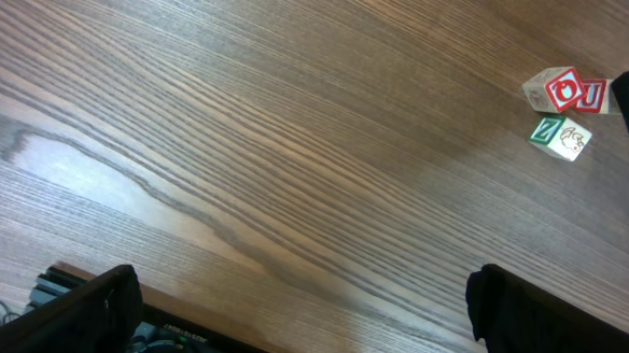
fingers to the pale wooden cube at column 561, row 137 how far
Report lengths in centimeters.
About 31.3 cm
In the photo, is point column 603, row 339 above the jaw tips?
No
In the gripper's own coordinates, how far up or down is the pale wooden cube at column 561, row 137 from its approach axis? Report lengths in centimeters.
Down by 4.5 cm
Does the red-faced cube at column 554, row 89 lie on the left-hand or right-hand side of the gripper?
Right
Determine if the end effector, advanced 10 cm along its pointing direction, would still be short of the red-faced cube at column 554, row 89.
Yes
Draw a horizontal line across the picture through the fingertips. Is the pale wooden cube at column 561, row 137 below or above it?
Above
